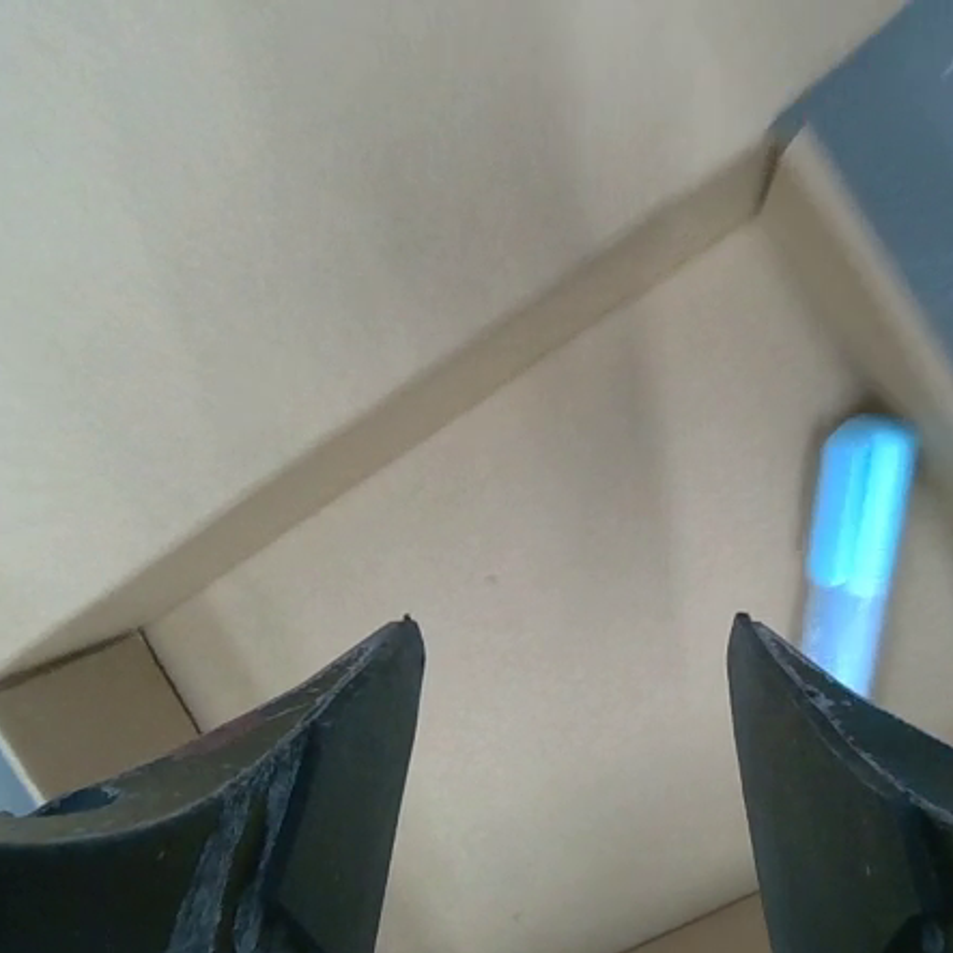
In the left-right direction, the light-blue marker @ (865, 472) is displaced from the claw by 7.4 cm to the right.
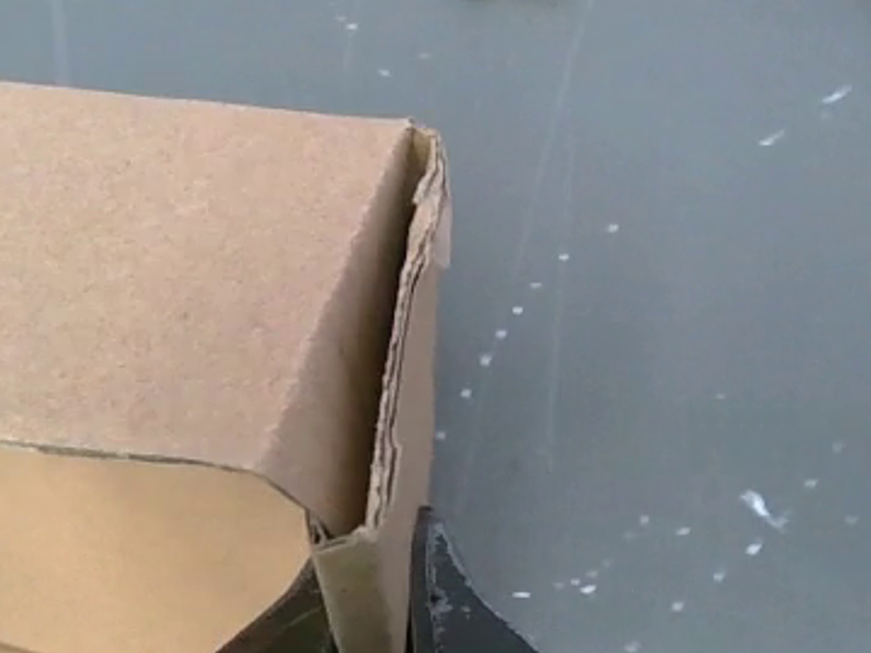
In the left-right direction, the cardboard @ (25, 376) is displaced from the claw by 3.3 cm to the left.
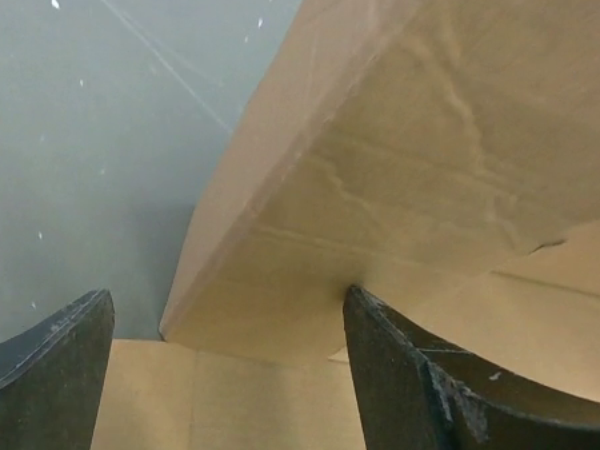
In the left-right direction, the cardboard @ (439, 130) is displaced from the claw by 3.8 cm to the right.
